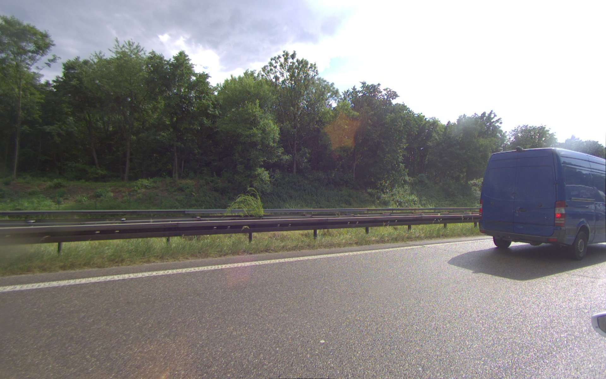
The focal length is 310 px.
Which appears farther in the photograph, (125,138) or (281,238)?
(125,138)

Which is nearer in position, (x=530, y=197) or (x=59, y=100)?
(x=530, y=197)

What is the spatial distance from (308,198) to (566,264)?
1239 inches

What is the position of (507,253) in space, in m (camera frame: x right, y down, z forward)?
(5.01, 1.46, 7.70)

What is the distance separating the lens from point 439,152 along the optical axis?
190 ft

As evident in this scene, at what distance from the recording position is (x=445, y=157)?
2166 inches

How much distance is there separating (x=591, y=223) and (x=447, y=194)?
47032 mm

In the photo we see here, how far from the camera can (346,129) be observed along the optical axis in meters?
44.3

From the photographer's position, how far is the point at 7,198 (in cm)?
2562

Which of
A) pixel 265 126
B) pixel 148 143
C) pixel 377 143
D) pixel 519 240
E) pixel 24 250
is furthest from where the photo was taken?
pixel 377 143

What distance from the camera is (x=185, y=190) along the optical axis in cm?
3227

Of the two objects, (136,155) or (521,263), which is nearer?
(521,263)

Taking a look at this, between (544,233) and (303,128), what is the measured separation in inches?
1737

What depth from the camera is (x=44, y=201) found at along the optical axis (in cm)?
2608

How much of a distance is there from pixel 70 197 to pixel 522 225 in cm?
3328

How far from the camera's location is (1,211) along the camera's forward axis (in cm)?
2188

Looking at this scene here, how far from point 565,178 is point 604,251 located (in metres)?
2.77

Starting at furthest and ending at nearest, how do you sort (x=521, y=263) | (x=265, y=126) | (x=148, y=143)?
(x=148, y=143), (x=265, y=126), (x=521, y=263)

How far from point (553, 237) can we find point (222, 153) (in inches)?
1753

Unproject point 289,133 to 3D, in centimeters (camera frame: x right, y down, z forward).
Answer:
(-221, -810, 4476)

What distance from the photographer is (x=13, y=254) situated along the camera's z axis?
571 cm

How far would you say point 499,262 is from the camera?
6.75 m

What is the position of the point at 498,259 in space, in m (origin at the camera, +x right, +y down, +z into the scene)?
(4.43, 1.49, 7.11)
